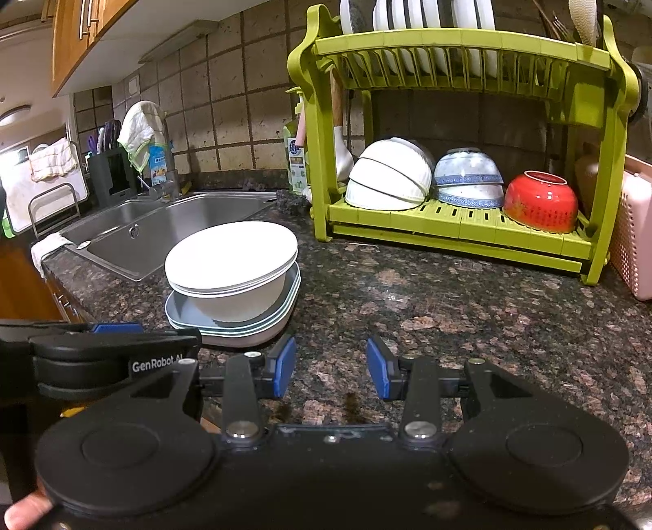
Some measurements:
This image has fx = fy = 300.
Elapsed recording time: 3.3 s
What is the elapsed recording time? 3.3 seconds
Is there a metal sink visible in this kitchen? Yes, a metal sink is set into the countertop.
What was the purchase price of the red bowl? The photo cannot tell.
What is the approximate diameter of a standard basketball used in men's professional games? A standard men's professional basketball is approximately 24 centimetres in diameter.
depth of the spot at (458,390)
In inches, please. Roughly 3.3 inches.
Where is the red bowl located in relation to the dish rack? The red bowl is on the lower shelf of the dish rack.
